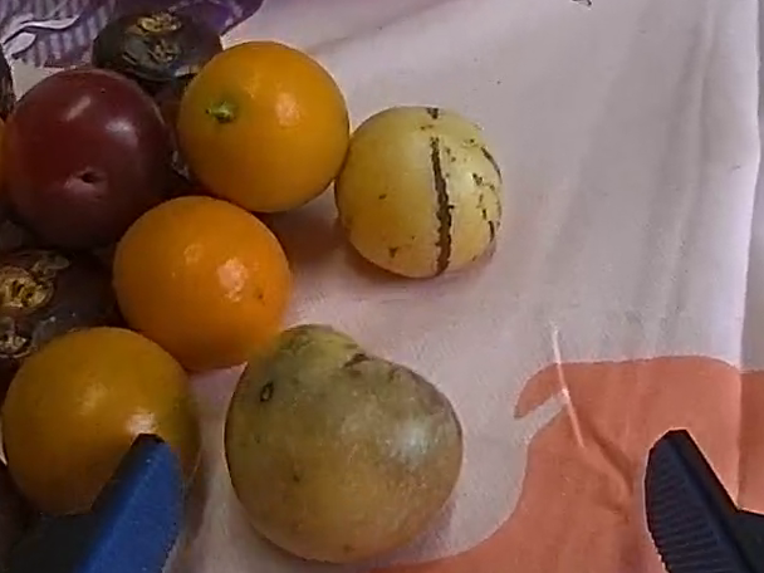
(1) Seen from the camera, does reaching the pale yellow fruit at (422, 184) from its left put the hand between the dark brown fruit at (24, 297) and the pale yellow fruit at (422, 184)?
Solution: yes
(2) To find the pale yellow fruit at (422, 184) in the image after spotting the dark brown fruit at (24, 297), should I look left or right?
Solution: right
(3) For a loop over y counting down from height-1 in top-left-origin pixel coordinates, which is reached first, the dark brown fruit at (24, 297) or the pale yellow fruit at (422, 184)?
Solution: the dark brown fruit
